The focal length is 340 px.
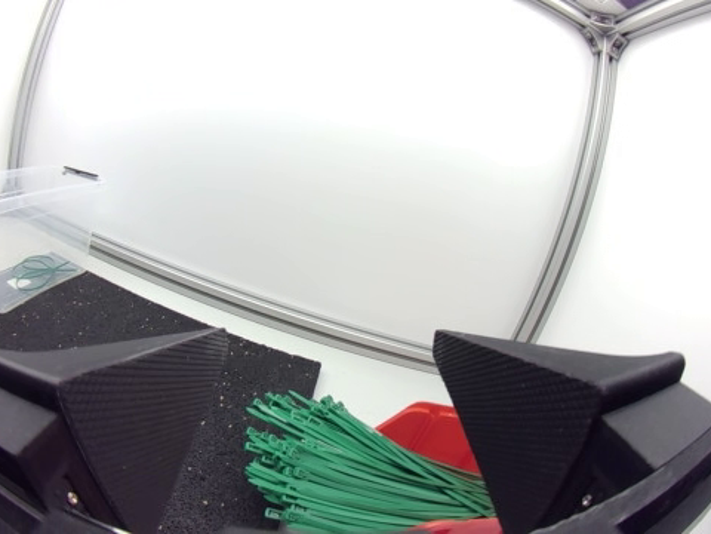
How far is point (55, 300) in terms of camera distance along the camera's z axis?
0.377m

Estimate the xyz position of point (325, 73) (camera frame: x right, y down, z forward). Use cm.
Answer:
(-4.8, -33.3, 51.1)

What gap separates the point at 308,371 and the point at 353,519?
29.0 centimetres

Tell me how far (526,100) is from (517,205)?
0.198 metres

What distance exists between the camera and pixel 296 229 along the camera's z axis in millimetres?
591

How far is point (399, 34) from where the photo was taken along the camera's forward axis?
1.588 feet

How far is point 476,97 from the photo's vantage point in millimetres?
510

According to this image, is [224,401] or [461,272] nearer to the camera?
[224,401]

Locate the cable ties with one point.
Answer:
(348,454)

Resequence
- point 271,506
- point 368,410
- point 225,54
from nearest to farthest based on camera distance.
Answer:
point 271,506 → point 368,410 → point 225,54

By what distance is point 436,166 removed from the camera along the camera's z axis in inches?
21.65

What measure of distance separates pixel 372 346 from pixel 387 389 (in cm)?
9.9

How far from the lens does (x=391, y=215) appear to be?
1.895 ft

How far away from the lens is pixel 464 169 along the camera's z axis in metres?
0.549

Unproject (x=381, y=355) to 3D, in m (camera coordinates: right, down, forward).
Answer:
(0.048, 0.162, 0.603)

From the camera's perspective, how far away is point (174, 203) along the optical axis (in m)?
0.586

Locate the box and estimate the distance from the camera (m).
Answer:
(425,430), 0.315 m

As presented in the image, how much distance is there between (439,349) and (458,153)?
1.690 feet

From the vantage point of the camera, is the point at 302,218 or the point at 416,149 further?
the point at 302,218
